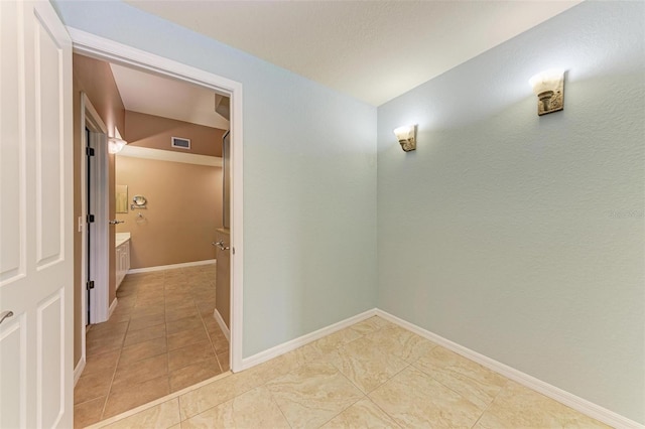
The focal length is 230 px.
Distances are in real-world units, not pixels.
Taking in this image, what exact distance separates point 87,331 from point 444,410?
11.1 ft

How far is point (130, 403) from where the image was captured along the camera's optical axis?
1.51m

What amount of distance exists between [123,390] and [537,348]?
2959 mm

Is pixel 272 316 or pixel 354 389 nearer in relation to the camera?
pixel 354 389

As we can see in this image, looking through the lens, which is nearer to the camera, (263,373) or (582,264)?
(582,264)

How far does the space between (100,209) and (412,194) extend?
344 centimetres

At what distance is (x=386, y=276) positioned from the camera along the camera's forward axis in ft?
8.87

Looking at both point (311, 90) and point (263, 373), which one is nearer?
point (263, 373)

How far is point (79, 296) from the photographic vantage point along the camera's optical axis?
186cm

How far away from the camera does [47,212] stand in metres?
1.07

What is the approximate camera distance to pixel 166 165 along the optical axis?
482 centimetres

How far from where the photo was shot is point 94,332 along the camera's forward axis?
2.37m

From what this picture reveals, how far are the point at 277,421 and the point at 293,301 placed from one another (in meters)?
0.88

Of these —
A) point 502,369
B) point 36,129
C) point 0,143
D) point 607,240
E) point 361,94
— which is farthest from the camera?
point 361,94

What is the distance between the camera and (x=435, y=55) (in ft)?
6.28

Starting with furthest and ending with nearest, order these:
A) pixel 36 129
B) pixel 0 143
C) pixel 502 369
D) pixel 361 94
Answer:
pixel 361 94 → pixel 502 369 → pixel 36 129 → pixel 0 143

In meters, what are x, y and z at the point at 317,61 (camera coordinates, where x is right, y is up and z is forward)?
(-0.04, 1.32, 1.98)

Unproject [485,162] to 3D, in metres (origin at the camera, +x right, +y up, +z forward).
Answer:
(1.33, 0.43, 1.88)

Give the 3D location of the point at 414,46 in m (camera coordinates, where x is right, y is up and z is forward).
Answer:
(0.73, 1.33, 1.81)

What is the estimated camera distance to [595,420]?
1405mm

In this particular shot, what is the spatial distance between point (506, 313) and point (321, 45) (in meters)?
2.54

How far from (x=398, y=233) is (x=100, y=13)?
2.85 metres

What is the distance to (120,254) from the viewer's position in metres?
3.58
